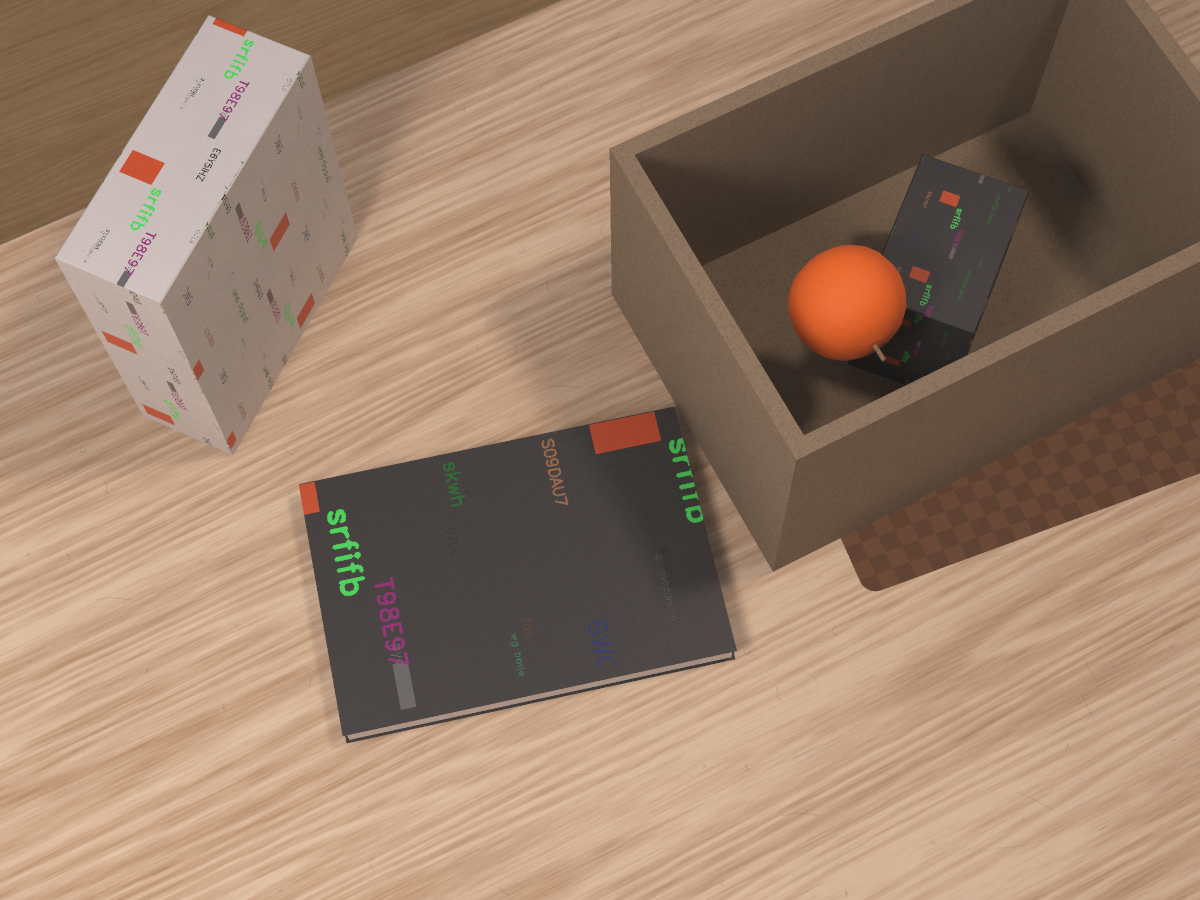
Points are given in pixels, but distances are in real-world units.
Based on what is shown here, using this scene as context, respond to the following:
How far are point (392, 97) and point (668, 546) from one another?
352mm

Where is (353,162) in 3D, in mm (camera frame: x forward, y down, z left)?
(1252, -179, 154)

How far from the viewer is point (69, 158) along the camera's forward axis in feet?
7.642

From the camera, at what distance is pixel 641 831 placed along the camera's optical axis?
1.091 m

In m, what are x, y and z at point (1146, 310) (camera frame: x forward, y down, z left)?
(1.056, -0.073, -0.288)

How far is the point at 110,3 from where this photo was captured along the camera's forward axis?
2410 mm

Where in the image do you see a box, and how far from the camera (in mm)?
(214, 234), 1021 mm

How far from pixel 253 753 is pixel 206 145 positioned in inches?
13.16

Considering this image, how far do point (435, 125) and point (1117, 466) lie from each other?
18.38 inches

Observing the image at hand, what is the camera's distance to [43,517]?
1164 mm

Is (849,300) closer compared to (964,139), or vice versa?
(849,300)

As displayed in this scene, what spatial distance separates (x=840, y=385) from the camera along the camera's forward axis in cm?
118.6

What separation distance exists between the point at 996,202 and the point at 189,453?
48.7 centimetres

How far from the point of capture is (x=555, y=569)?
113.0cm

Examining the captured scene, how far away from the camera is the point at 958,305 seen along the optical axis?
110.2 cm

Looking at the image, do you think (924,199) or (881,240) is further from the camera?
(881,240)

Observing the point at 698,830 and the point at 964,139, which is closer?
the point at 698,830

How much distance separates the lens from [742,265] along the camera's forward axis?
1.217 meters
